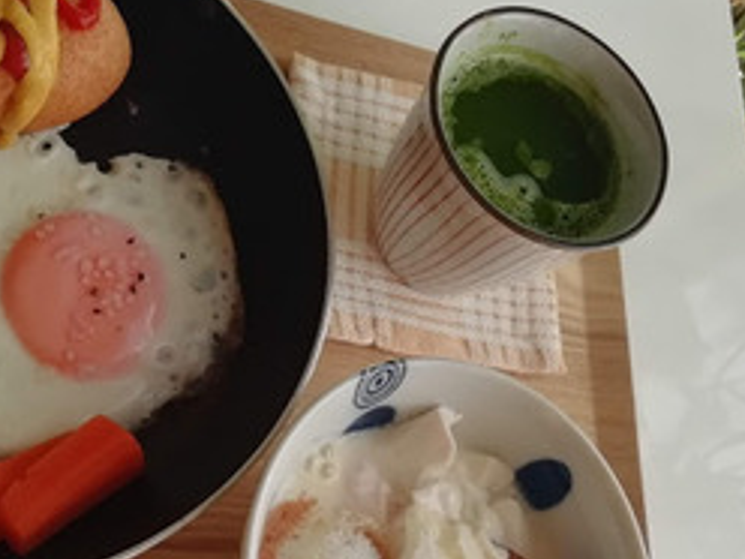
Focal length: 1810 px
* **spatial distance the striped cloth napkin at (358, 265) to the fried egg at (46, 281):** 96 millimetres
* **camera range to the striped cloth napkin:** 547 millimetres
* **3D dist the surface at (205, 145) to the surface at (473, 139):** 83 millimetres
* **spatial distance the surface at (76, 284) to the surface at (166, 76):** 70 millimetres
